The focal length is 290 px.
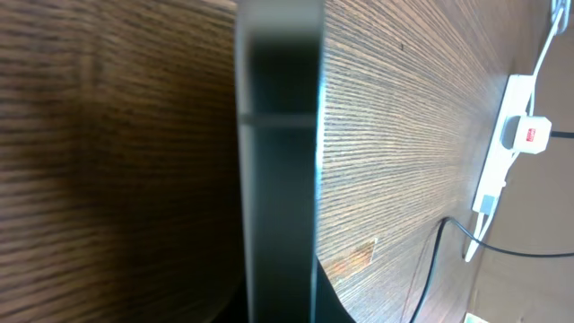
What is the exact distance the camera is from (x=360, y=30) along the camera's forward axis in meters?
0.118

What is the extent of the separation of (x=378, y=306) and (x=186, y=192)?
0.197 m

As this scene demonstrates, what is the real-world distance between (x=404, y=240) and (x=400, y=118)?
106 mm

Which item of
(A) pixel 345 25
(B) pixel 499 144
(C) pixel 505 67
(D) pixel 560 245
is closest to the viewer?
(A) pixel 345 25

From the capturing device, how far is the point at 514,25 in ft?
1.113

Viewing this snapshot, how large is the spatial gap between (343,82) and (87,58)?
8.8 centimetres

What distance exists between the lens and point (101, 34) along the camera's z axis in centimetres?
5.6

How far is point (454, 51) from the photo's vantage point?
0.681ft

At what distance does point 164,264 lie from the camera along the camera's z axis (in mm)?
77

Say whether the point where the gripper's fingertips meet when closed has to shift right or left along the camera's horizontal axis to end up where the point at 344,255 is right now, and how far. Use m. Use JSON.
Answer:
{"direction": "right", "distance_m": 0.031}

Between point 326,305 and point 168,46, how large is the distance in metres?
0.067

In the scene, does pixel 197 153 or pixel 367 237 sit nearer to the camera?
pixel 197 153

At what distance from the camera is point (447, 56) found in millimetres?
199

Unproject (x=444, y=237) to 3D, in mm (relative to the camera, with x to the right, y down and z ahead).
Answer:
(180, 86, 331)

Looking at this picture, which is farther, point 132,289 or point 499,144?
point 499,144

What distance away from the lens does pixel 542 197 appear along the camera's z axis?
67.4cm

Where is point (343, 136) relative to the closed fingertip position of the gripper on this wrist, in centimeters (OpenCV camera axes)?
(2.6, -4.5, 3.2)

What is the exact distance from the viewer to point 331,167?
12.5cm

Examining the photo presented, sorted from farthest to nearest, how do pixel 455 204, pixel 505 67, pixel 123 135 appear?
pixel 505 67, pixel 455 204, pixel 123 135

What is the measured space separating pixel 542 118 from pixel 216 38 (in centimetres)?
46.0

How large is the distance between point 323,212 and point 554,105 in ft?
2.615

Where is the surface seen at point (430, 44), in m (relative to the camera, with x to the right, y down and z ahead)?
(0.086, -0.071, 0.173)

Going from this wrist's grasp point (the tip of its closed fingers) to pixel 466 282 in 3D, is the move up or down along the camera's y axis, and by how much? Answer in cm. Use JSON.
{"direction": "down", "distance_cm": 22.5}

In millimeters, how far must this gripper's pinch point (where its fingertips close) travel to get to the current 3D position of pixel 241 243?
16

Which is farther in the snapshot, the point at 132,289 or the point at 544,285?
the point at 544,285

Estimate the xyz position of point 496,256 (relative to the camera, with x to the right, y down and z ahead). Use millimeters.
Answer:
(538, 241, 741)

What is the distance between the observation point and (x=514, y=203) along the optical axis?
2.349 feet
